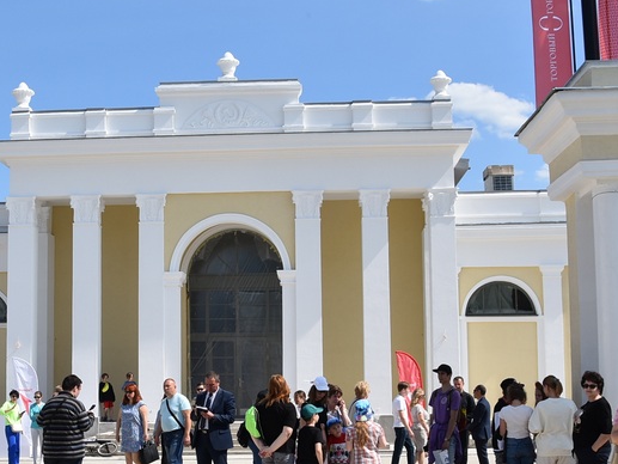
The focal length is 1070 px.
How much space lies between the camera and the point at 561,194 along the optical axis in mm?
13307

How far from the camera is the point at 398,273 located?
29.9 m

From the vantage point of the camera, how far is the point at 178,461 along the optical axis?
46.8 ft

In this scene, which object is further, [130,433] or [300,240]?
[300,240]

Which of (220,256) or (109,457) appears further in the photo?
(220,256)

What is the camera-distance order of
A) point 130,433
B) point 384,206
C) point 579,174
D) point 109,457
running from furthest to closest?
point 384,206 > point 109,457 > point 130,433 > point 579,174

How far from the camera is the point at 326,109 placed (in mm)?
28127

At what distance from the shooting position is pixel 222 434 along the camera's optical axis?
12866 mm

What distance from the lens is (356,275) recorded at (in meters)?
29.5

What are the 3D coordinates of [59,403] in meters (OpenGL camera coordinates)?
(-2.74, -1.88, -11.50)

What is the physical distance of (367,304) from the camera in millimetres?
26807

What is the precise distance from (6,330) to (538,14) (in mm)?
20069

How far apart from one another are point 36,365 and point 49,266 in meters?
3.32

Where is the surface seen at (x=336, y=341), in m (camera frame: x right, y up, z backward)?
(0.74, -2.98, -28.97)

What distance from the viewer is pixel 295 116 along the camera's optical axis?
91.6ft

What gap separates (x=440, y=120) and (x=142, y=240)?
27.4 ft

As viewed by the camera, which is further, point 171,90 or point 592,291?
point 171,90

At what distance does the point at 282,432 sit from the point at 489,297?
2079 centimetres

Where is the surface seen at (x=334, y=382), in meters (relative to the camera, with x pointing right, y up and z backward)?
(0.66, -3.96, -28.03)

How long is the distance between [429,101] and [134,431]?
15943 mm

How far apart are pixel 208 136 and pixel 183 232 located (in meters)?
2.56

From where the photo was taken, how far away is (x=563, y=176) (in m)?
13.0

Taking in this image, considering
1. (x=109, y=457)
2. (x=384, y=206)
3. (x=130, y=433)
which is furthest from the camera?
(x=384, y=206)
